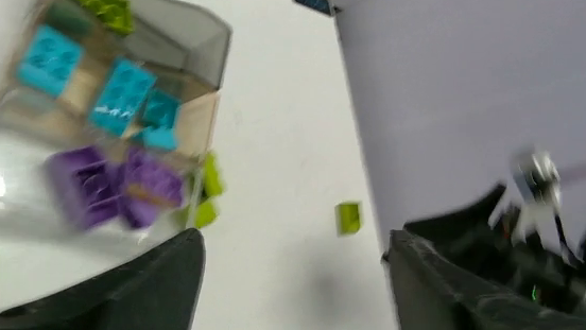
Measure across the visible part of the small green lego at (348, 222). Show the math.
True span: about 4.9 cm
Opposite edges: (348, 202), (348, 233)
Span in pixels = 233 - 202 = 31 px
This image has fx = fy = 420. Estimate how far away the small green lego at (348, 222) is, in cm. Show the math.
Distance from the camera = focal length * true span / span in pixels = 420 * 4.9 / 31 = 66.4 cm
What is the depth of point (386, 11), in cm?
74.3
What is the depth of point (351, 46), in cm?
79.4
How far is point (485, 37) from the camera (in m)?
0.648
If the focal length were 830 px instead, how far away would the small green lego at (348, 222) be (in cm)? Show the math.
Distance from the camera = focal length * true span / span in pixels = 830 * 4.9 / 31 = 131.2 cm
